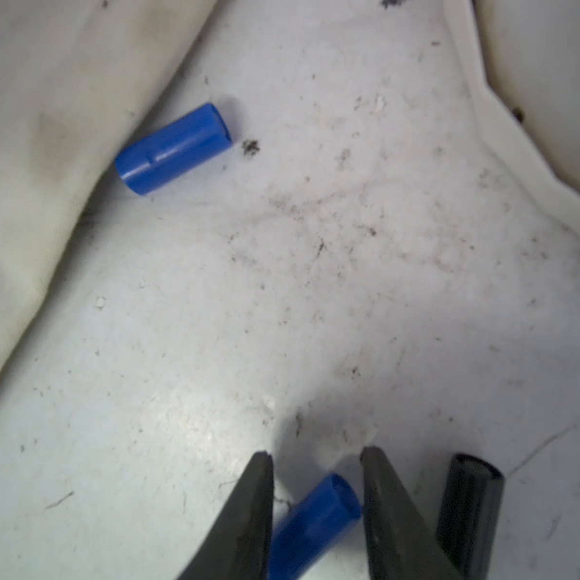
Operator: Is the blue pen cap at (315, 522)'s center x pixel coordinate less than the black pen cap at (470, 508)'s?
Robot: yes
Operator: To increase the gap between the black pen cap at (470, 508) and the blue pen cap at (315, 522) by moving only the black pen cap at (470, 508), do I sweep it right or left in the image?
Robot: right
